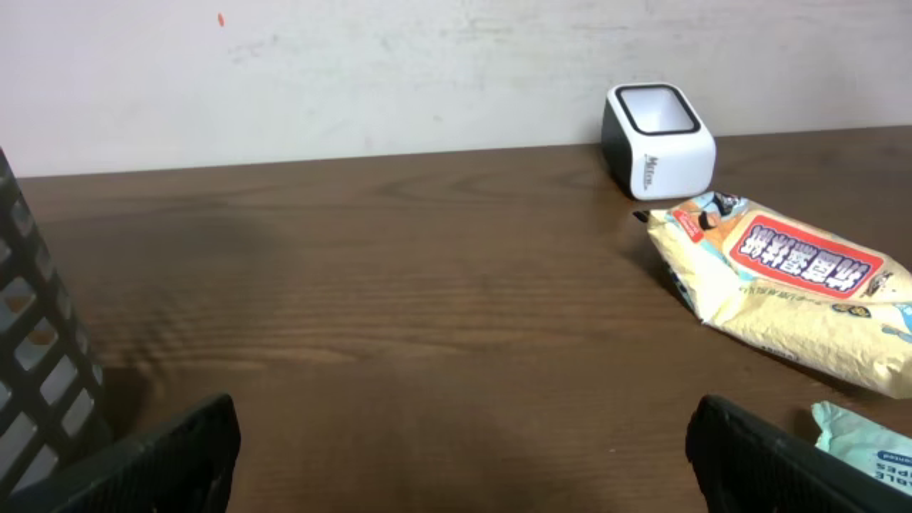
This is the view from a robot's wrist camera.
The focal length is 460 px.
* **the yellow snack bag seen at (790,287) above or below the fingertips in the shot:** above
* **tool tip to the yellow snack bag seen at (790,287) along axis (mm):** 205
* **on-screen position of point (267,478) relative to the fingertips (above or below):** below
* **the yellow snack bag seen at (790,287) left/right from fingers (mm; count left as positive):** -229
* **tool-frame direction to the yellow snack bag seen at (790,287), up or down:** down
